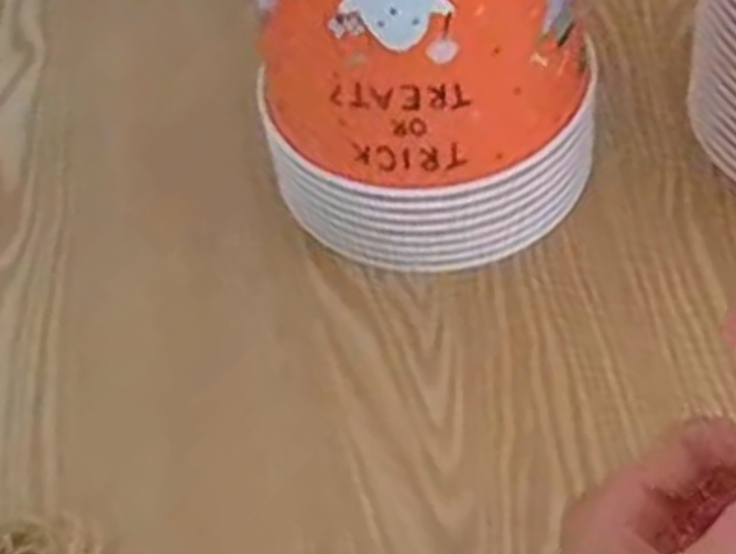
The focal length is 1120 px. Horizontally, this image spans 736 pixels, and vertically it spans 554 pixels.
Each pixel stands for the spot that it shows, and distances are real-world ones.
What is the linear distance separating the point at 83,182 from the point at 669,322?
1.003 feet

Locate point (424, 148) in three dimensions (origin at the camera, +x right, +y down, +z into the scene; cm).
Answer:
(2.4, -5.5, 47.8)

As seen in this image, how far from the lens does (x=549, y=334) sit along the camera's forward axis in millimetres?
509

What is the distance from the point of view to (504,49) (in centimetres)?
44.8

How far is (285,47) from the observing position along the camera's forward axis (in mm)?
478

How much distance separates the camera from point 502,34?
44.4 cm

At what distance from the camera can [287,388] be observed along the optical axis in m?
0.50

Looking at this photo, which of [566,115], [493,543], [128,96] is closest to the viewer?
[493,543]

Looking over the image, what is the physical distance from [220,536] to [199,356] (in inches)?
3.50

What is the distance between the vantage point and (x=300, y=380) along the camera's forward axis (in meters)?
0.51

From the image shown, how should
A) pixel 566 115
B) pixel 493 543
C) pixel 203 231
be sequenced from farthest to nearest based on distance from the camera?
pixel 203 231 → pixel 566 115 → pixel 493 543

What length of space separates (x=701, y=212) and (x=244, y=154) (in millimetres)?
234

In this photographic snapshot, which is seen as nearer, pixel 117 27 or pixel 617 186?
pixel 617 186

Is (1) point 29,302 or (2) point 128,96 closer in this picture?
(1) point 29,302

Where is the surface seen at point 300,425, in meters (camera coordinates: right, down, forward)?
(-0.029, 0.064, 0.492)

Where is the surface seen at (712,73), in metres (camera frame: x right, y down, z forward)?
(0.169, -0.099, 0.536)

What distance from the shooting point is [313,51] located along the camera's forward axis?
1.535ft

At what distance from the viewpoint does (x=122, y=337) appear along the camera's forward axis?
20.82 inches

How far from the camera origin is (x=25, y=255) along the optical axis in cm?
56.8

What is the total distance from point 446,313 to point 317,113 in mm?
110

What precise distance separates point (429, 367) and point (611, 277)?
0.10 meters

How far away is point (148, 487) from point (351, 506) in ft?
0.27
